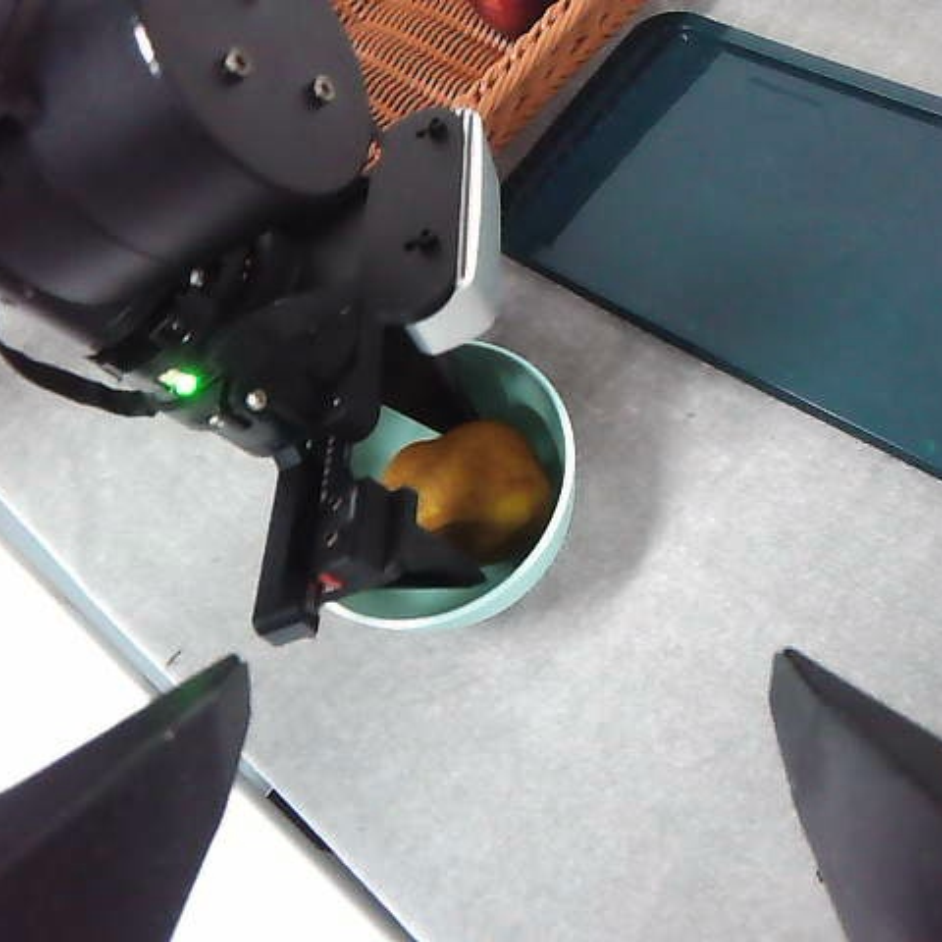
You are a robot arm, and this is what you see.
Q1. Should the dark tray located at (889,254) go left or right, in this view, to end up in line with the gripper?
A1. left

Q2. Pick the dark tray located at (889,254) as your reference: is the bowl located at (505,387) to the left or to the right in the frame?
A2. left

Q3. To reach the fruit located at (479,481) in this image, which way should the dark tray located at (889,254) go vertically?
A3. down

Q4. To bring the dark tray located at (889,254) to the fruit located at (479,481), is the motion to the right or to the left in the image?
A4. left

